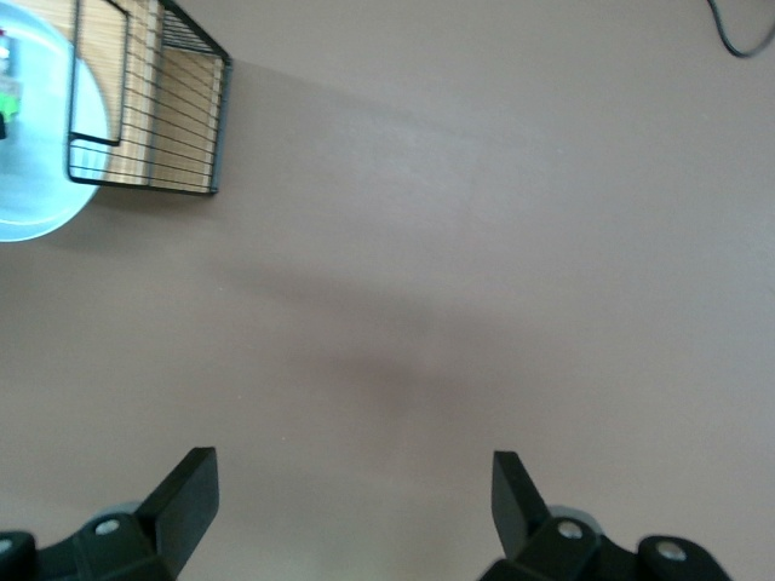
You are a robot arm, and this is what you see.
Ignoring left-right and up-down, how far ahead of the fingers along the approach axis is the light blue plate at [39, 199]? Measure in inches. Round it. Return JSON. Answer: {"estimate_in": 10}
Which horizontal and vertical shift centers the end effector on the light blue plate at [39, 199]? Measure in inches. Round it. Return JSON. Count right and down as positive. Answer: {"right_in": -11, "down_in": -4}
